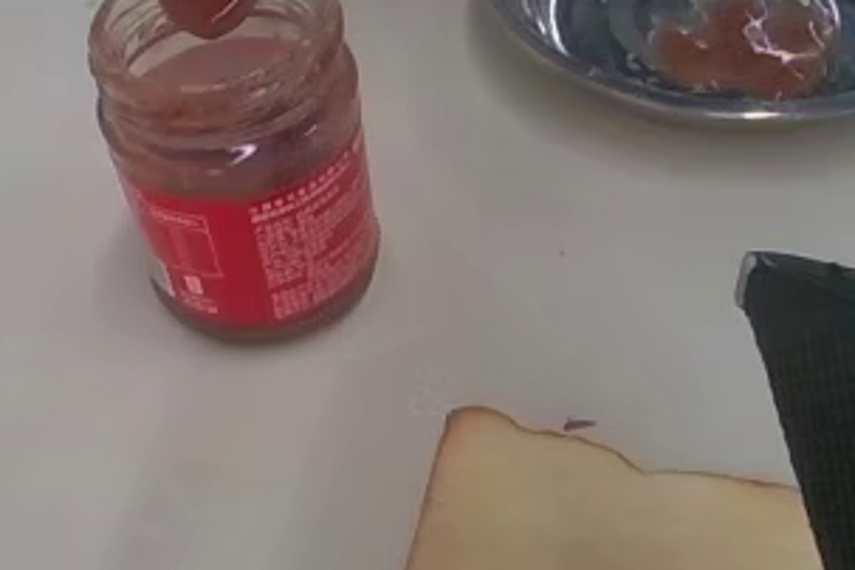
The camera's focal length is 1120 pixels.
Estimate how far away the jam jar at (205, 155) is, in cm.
24.3
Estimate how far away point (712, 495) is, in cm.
20.7
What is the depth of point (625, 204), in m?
0.280
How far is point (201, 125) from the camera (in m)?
0.229
